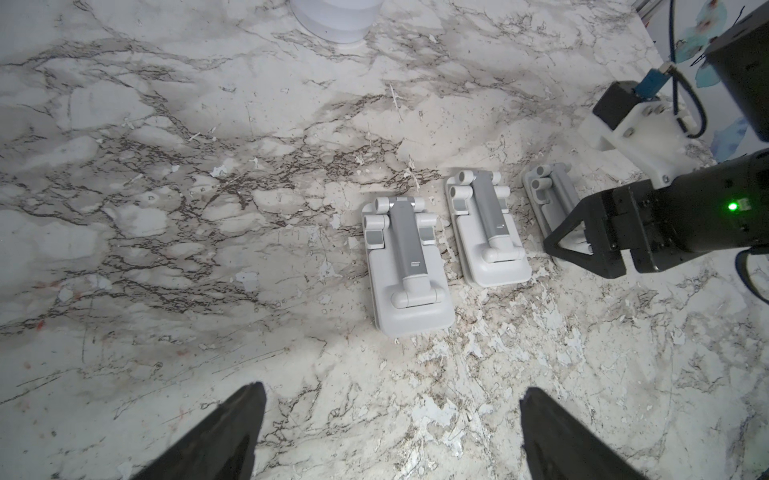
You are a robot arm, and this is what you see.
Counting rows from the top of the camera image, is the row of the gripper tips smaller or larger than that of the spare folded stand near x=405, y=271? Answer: larger
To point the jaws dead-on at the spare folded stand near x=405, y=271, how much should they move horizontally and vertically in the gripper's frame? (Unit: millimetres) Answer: right by 14; down by 28
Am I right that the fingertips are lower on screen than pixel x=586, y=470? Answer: no
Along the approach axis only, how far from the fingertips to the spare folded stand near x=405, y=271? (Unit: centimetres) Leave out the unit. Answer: 12.2
